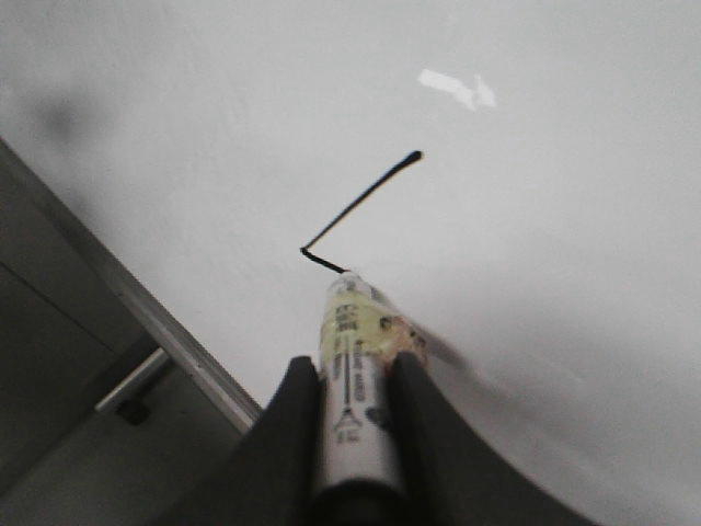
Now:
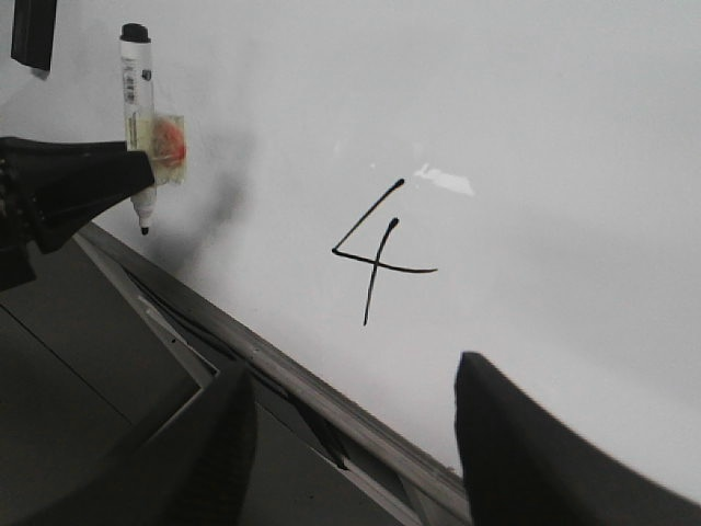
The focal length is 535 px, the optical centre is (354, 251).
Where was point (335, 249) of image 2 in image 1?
[305, 249]
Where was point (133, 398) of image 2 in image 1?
[113, 329]
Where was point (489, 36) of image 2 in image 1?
out of view
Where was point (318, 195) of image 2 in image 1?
[282, 162]
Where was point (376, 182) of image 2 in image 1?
[372, 153]
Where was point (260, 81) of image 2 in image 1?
out of view
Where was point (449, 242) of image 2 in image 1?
[491, 275]
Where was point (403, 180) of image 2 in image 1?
[419, 152]
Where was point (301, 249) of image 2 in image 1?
[258, 239]
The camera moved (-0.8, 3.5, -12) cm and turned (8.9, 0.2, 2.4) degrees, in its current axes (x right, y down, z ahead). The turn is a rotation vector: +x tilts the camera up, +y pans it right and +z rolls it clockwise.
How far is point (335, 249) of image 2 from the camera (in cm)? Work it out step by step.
Match in image 1: (305, 249)
Lens distortion: small
With the camera's turn undone = (305, 249) rotated by (-8.9, -0.2, -2.4) degrees = (304, 335)
Disparity in y = 335 - 249 = 86 px
Pixels from centre = 335 - 251 = 84 px
Depth = (focal length · move down - pixels from centre · move ahead) / disparity = (535 · 3.5 - 84 · (-12)) / 86 = (1872.5 - (-1008)) / 86 = 2880.5 / 86 = 33.5 cm
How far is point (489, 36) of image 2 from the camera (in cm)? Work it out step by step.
Match in image 1: out of view, so can't triangulate
Estimated depth ≈ 25.5 cm
